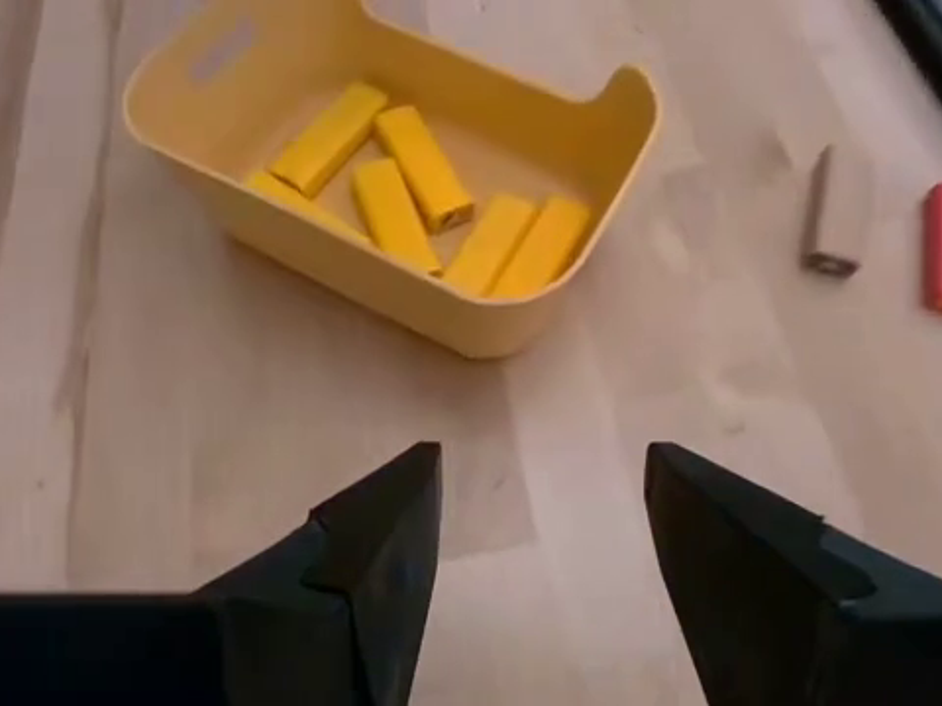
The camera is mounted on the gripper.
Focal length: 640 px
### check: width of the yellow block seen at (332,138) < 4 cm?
yep

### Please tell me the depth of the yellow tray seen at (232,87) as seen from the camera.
Maybe 30 cm.

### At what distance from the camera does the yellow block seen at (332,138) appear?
It's about 32 cm away.

